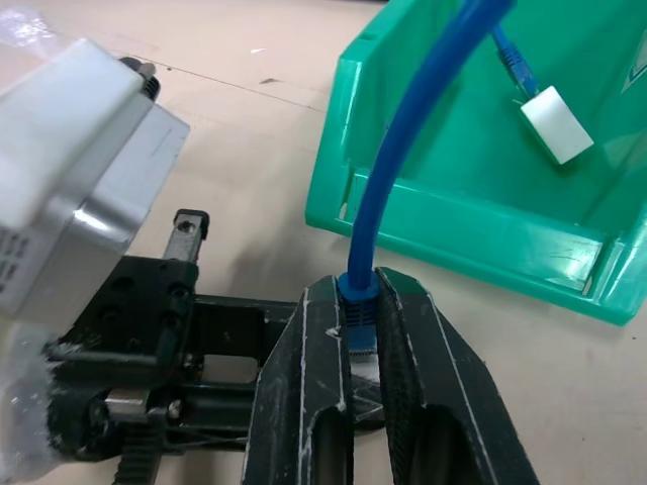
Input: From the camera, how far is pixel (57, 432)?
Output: 4.1 inches
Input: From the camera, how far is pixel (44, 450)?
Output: 4.0 inches
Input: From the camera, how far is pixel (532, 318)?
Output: 6.1 inches
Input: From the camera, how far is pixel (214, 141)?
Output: 9.5 inches
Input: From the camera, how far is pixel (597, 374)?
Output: 5.6 inches
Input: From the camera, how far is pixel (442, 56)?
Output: 2.4 inches
